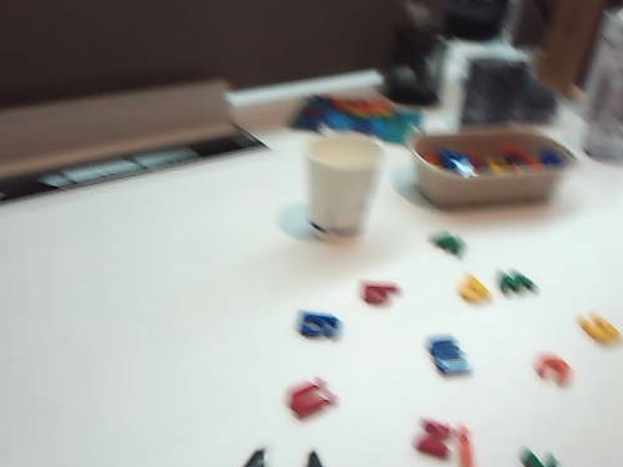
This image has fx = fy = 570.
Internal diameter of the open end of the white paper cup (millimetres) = 63
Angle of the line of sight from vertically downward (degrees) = 57
